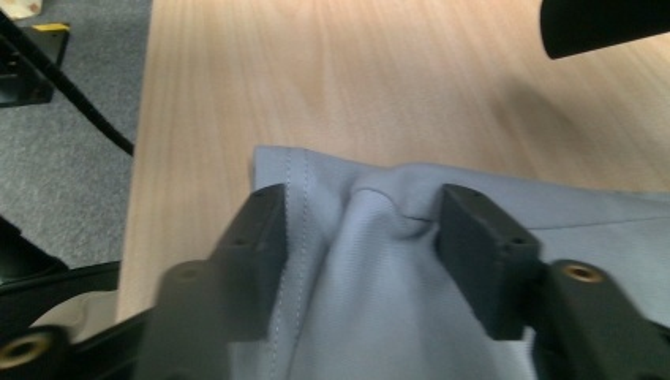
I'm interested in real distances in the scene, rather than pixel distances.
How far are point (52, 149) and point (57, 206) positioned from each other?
0.608ft

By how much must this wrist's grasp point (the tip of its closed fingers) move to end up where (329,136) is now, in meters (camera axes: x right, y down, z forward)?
(-0.011, -0.027, 0.022)

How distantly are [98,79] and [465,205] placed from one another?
1.262 m

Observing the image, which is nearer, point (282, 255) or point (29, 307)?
point (282, 255)

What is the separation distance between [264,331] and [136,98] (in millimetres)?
1134

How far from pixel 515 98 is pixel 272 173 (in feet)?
0.364

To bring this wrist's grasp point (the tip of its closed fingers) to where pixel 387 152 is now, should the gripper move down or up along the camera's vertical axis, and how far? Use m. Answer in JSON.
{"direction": "up", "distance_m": 0.020}

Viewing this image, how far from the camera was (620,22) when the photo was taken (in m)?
0.105

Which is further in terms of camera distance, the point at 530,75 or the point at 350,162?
the point at 530,75

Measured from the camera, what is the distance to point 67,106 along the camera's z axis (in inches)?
38.99

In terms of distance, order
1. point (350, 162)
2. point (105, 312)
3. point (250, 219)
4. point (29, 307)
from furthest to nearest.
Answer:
1. point (29, 307)
2. point (105, 312)
3. point (350, 162)
4. point (250, 219)

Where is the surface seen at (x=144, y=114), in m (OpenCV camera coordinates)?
(-0.077, -0.030, 0.138)

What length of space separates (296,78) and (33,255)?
35.4 cm

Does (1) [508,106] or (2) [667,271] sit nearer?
(2) [667,271]

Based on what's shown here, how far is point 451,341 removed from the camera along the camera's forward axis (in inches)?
3.26

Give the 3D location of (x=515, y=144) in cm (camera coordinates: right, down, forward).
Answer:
(7.2, -1.8, 13.6)

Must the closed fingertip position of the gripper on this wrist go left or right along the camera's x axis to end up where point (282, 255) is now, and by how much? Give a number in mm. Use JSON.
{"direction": "left", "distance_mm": 22}

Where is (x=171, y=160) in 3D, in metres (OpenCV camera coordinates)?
(-0.061, -0.011, 0.128)

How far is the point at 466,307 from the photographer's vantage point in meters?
0.086

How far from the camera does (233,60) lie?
0.503 feet

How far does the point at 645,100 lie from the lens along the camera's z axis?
5.82 inches

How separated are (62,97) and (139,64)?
0.236 m

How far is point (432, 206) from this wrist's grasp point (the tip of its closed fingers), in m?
0.023

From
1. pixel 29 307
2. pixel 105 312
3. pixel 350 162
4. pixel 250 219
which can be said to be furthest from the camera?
pixel 29 307

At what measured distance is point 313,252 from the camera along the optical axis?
0.093 m

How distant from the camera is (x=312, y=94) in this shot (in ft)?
0.475

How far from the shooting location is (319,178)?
10.4 centimetres
